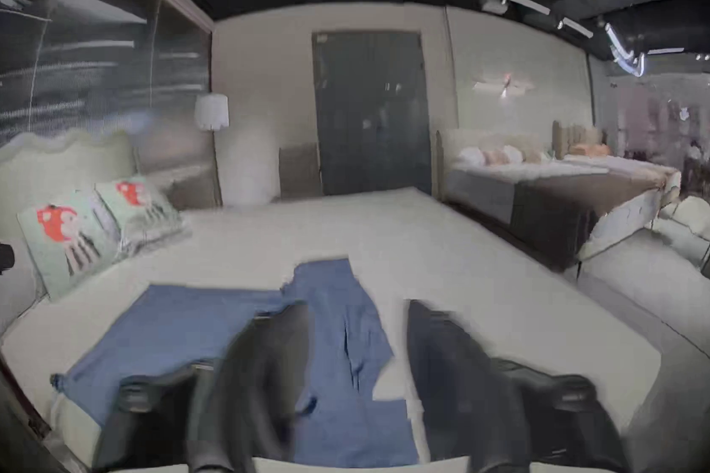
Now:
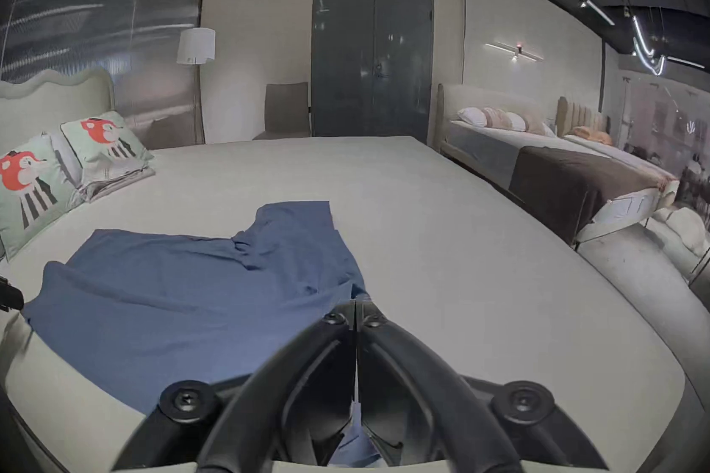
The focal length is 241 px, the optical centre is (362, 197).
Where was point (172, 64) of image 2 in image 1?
[188, 126]
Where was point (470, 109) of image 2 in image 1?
[468, 150]
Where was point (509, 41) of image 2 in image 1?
[498, 76]
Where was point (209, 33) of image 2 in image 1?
[222, 99]
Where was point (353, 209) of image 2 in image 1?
[366, 260]
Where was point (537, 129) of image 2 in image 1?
[534, 158]
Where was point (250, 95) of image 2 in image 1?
[263, 155]
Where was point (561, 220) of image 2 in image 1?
[560, 245]
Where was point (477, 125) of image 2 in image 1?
[476, 166]
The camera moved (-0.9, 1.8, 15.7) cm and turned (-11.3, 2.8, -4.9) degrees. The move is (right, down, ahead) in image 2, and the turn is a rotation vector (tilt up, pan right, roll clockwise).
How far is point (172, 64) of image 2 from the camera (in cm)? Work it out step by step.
Match in image 1: (188, 126)
Lens distortion: too large to triangulate
Depth ~ 163.5 cm
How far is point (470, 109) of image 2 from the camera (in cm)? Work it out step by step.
Match in image 1: (468, 150)
Lens distortion: too large to triangulate
Depth ~ 247.2 cm
